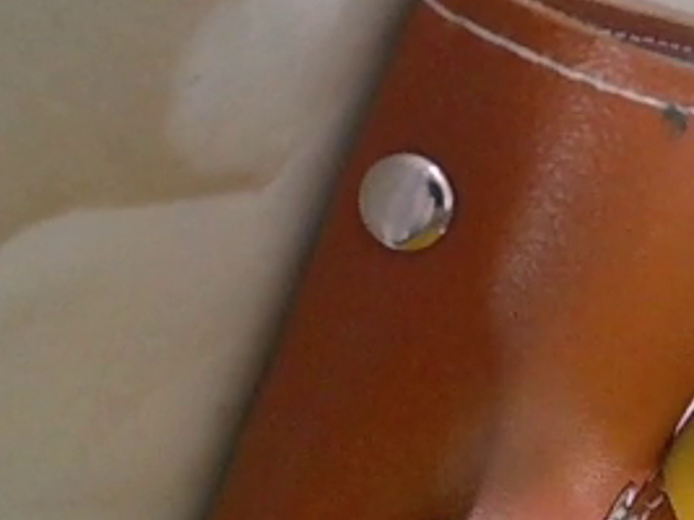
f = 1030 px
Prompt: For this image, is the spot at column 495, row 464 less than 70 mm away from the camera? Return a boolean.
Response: false

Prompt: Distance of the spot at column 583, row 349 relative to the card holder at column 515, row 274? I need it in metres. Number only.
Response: 0.013

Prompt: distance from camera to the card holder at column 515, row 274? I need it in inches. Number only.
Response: 2.9

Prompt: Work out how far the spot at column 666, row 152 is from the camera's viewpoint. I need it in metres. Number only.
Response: 0.073

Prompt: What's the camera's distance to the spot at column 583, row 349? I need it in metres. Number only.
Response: 0.083

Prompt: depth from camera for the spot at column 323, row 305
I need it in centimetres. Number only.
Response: 7.8

